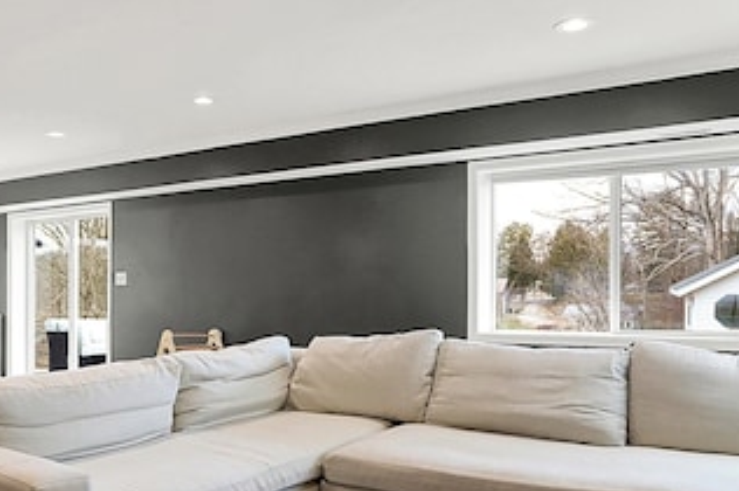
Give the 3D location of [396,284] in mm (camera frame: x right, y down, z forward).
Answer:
(171, 276, 5528)

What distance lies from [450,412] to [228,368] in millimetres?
1120

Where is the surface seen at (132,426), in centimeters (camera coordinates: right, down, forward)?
(-101, 77, 320)

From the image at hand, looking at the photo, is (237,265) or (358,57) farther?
(237,265)

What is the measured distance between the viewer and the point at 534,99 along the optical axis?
4820 millimetres

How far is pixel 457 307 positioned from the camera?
5.26 m

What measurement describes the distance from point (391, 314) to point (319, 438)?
200 centimetres

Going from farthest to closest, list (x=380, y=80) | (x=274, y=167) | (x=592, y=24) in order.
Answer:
(x=274, y=167)
(x=380, y=80)
(x=592, y=24)

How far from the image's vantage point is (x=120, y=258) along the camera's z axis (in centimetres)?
710

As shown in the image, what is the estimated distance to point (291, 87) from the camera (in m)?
4.71

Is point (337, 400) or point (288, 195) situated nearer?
point (337, 400)

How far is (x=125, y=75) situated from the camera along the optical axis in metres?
4.27

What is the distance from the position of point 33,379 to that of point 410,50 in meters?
2.41

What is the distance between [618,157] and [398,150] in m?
1.34

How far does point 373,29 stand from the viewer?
12.1 feet

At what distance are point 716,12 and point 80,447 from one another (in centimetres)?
326

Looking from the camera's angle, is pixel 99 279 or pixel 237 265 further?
pixel 99 279

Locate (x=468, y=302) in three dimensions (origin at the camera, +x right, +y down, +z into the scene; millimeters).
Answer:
(629, 381, 5211)

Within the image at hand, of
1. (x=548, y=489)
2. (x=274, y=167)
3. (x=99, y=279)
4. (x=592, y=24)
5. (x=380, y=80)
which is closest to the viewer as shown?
(x=548, y=489)

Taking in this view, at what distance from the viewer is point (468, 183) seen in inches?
207

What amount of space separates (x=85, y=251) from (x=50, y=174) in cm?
92

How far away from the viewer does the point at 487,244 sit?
5.30 meters

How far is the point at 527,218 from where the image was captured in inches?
207
